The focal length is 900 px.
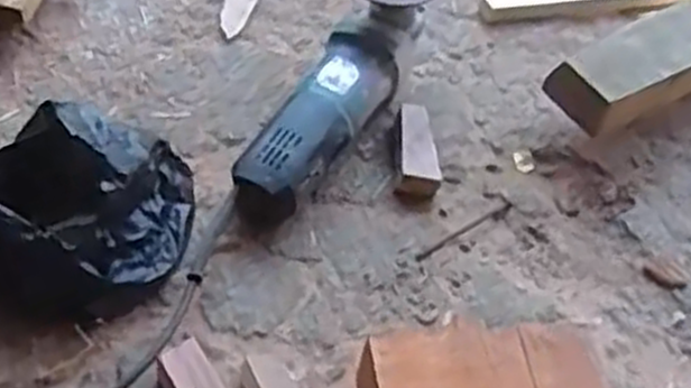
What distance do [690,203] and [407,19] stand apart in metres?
0.29

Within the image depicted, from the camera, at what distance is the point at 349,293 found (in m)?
0.70

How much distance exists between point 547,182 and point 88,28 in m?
0.44

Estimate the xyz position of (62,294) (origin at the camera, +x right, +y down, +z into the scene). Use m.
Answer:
(-0.203, 0.072, 0.630)

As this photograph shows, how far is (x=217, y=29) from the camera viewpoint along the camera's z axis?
0.86 meters

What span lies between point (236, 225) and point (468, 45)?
325 millimetres

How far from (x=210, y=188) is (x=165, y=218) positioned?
58mm

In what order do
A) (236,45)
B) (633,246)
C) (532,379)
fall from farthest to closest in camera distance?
(236,45) > (633,246) > (532,379)

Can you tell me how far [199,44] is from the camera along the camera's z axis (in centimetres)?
84.1

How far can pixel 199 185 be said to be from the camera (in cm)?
73.4

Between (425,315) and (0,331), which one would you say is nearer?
(0,331)

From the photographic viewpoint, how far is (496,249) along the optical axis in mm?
754

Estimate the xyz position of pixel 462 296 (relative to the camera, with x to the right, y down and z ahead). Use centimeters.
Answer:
(8.9, 7.9, 71.3)

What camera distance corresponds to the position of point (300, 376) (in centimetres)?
65.0

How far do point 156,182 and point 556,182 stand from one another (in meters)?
0.35

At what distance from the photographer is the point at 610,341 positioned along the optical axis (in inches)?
28.24

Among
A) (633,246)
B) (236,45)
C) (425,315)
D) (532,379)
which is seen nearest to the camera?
(532,379)

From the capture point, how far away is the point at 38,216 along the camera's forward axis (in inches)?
24.15

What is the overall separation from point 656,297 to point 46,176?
0.48 m

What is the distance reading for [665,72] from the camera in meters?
0.78

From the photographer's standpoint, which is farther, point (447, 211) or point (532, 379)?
point (447, 211)

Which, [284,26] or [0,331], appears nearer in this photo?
[0,331]

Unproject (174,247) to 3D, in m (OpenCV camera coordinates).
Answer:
(-0.131, 0.041, 0.682)
